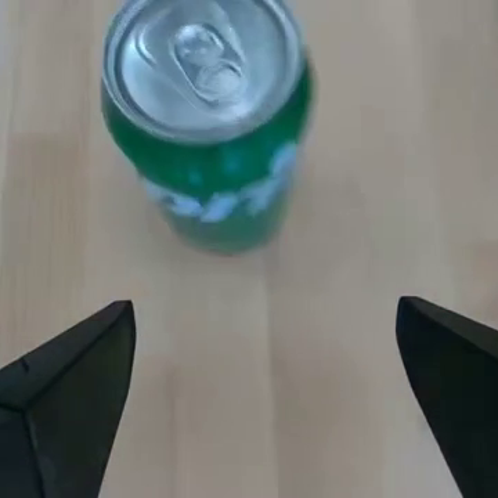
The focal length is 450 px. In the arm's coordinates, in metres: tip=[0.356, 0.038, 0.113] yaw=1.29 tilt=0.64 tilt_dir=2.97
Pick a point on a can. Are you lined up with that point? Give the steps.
Can: at (208, 118)
Spot straight below the gripper: (260, 351)
Offset right in the image ~ -0.013 m
Offset up in the image ~ 0.057 m
Image right, in the arm's axes = (cos(yaw), sin(yaw)) = (cos(1.29), sin(1.29)) = (0.277, 0.961)
Image up, in the arm's axes = (-sin(yaw), cos(yaw)) = (-0.961, 0.277)
Move = offset right * image right + offset up * image up = -0.013 * (0.277, 0.961) + 0.057 * (-0.961, 0.277) = (-0.058, 0.003) m
New position = tip + move = (0.356, 0.038) + (-0.058, 0.003) = (0.298, 0.041) m
Distance to move = sqrt((-0.058)**2 + 0.003**2) = 0.058 m
Lined up (within 0.02 m)? 0.058 >= 0.02, so no
